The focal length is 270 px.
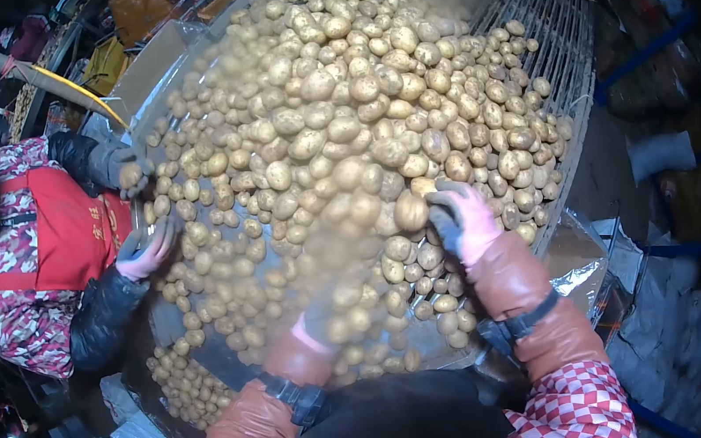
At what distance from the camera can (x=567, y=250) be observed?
24.68 inches

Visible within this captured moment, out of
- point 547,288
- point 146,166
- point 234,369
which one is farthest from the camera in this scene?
point 234,369

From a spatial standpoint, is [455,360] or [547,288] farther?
[455,360]

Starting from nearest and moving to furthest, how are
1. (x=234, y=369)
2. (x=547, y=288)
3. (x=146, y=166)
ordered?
1. (x=547, y=288)
2. (x=146, y=166)
3. (x=234, y=369)

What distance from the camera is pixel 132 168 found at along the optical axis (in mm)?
409

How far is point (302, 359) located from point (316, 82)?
43.3 cm

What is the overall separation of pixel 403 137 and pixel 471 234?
201mm

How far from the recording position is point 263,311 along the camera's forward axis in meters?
0.530

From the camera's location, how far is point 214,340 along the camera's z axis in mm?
548

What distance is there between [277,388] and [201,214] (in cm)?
42.3

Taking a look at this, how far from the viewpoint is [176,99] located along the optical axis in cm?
55.1

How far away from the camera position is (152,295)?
0.534 meters

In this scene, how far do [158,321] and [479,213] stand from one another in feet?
2.500

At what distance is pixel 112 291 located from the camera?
33.7 cm

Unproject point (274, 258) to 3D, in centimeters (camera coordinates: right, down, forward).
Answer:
(-15.8, 8.1, 54.5)

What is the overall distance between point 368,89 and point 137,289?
54.1 centimetres

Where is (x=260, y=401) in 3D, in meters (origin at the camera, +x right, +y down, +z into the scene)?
(-0.131, 0.265, 0.314)

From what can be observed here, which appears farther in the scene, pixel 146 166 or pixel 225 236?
pixel 225 236

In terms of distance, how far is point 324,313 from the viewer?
1.282ft

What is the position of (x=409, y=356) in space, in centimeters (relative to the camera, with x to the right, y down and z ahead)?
(12.3, 28.3, 49.8)

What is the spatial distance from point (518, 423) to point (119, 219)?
832 mm

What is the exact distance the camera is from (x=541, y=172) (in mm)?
456

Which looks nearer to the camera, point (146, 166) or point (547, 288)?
point (547, 288)
